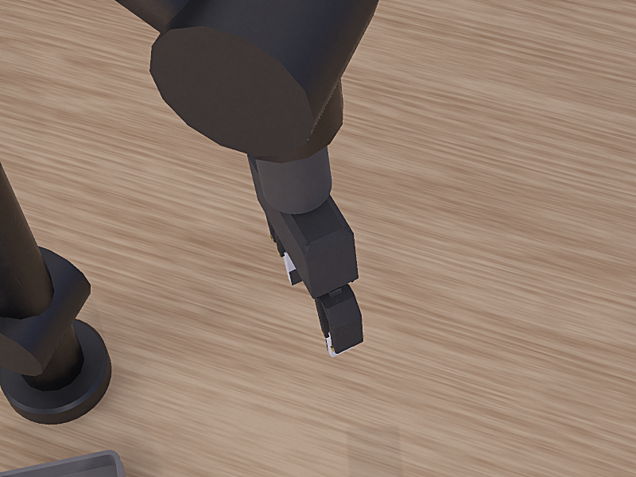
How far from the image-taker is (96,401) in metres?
1.135

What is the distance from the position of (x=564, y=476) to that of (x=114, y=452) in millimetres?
472

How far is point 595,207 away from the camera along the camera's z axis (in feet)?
4.219

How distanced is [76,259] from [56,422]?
0.214 meters

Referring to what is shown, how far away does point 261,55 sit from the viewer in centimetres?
48.8

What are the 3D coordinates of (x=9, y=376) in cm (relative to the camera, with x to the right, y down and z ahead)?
(-33.4, 14.9, 112.5)

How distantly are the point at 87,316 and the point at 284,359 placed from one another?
0.775 ft

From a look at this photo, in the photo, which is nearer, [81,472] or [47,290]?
[47,290]

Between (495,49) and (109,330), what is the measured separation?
65.3 cm

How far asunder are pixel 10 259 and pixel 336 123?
1.437 ft

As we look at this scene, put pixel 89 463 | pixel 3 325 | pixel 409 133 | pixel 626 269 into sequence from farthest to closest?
pixel 409 133 → pixel 626 269 → pixel 89 463 → pixel 3 325

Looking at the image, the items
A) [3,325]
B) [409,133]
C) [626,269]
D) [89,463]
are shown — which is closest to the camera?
[3,325]

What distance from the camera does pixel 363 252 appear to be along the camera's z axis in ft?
4.108

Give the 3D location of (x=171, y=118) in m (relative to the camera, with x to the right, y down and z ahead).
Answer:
(-0.193, -0.157, 1.370)

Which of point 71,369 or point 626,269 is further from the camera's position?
point 626,269

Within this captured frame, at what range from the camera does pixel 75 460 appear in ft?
3.525

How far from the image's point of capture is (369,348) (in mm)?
1180

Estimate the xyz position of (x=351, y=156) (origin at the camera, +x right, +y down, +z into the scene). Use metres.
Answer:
(0.043, -0.105, 1.334)

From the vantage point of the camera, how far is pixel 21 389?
1117 mm

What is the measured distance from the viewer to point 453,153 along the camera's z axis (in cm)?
133.5

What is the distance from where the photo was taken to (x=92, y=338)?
115.0 cm

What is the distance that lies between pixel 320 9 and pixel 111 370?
2.436 ft

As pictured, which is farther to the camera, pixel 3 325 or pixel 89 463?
pixel 89 463
